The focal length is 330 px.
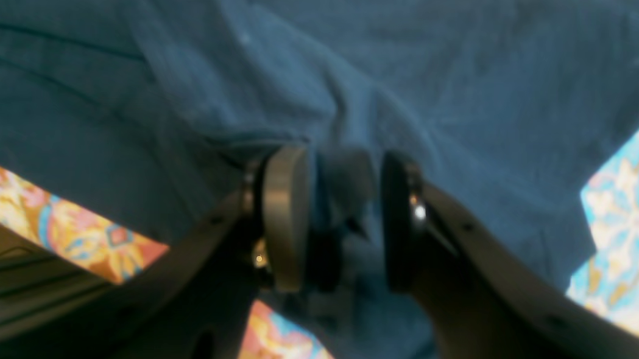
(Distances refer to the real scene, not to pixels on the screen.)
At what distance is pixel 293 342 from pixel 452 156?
12.7cm

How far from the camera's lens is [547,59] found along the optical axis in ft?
0.49

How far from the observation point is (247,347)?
0.18m

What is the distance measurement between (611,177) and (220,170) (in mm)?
202

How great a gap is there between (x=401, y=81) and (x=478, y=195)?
0.06 metres

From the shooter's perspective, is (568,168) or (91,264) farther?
(91,264)

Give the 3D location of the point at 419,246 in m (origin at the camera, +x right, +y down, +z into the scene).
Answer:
(0.027, 0.018, 0.087)

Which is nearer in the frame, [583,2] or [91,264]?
[583,2]

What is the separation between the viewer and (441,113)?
0.502 feet

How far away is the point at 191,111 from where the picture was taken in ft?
0.50

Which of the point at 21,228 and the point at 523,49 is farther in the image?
the point at 21,228

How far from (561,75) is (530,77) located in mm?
14

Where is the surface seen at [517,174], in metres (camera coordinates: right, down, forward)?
(0.091, -0.002, 0.149)

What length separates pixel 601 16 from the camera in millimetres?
147

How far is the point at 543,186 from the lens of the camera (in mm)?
147

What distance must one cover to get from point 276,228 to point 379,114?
8.6cm

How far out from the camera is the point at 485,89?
153mm

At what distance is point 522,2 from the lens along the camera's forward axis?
153 mm

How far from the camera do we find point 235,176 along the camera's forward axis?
0.16 metres

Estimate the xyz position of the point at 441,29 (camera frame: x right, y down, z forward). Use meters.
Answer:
(0.058, -0.071, 0.158)

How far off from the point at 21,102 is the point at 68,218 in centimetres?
6.4
